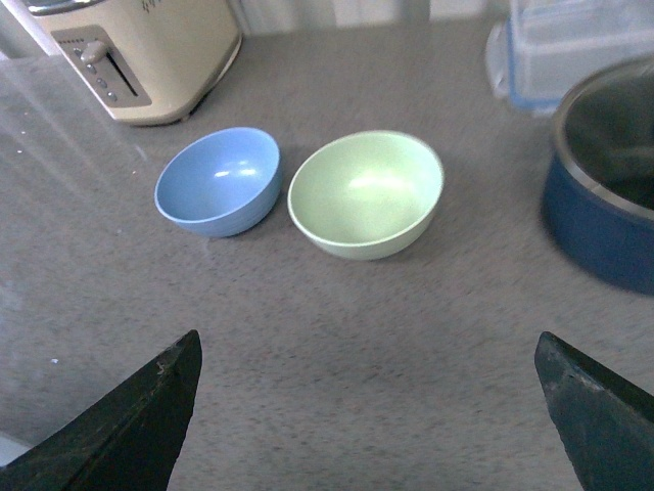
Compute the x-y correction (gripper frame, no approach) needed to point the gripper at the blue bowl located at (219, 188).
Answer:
The alignment correction needed for the blue bowl located at (219, 188) in gripper coordinates is 5.1 inches to the left and 3.8 inches down.
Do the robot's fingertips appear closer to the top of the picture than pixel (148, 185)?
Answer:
No.
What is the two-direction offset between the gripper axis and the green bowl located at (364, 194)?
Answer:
Go 1.1 inches to the right and 3.3 inches down.
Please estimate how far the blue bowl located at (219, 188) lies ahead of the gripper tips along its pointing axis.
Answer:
13.7 inches along the approach axis.
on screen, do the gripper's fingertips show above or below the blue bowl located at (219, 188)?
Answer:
The gripper's fingertips appear below the blue bowl located at (219, 188) in the picture.
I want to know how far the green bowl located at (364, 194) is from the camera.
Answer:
About 15.7 inches.
